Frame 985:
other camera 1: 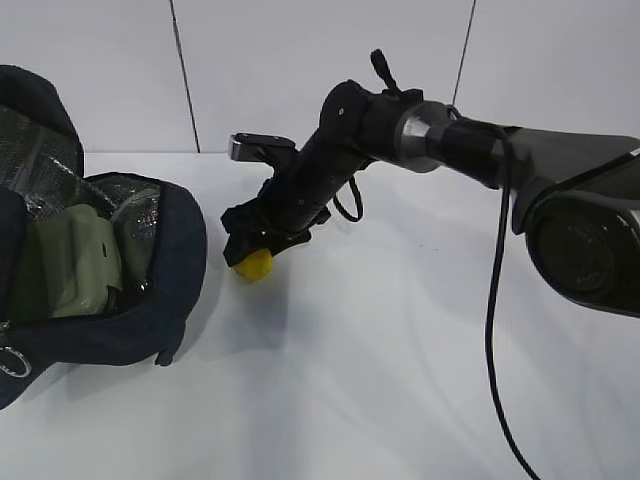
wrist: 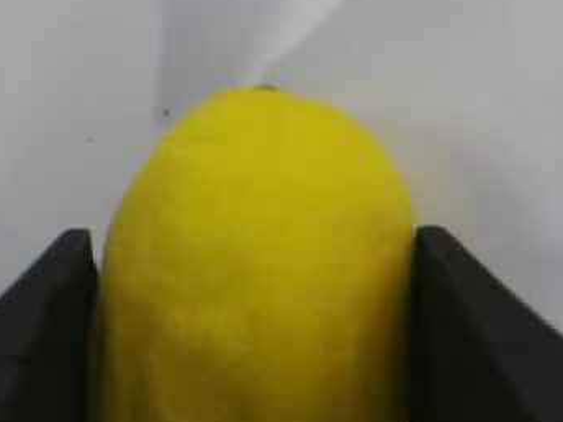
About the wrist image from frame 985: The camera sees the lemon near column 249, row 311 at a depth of 99 millimeters.
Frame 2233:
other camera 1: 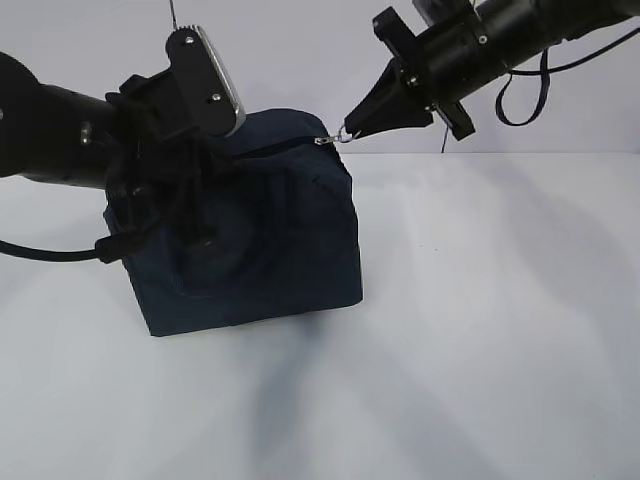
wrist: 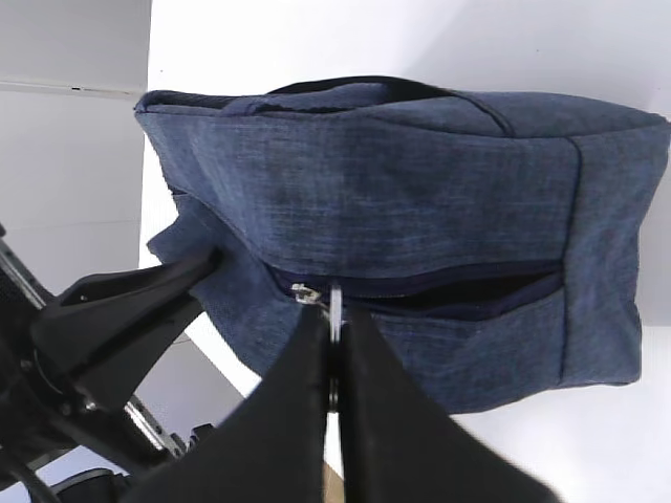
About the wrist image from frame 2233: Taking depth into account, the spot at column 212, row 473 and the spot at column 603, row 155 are 183 millimeters apart.
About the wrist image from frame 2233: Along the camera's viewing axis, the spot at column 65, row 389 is 241 millimeters out.
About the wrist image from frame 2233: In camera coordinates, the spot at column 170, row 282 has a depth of 219 millimeters.
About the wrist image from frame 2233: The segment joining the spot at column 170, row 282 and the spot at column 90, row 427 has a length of 92 millimeters.
